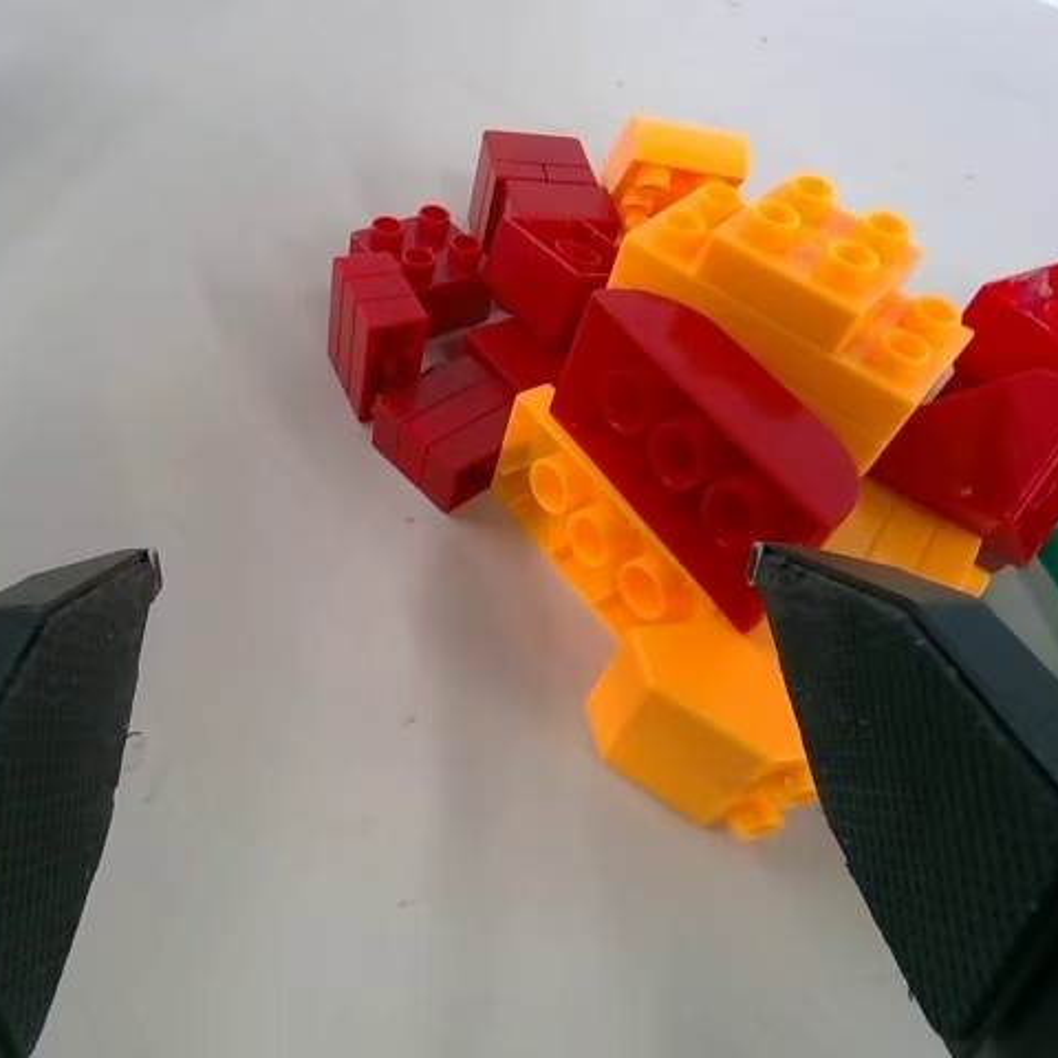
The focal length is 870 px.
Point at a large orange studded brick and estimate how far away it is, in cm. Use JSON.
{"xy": [792, 274], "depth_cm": 13.9}
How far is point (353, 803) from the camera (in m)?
0.15
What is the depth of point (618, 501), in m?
0.15
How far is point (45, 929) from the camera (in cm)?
7.1
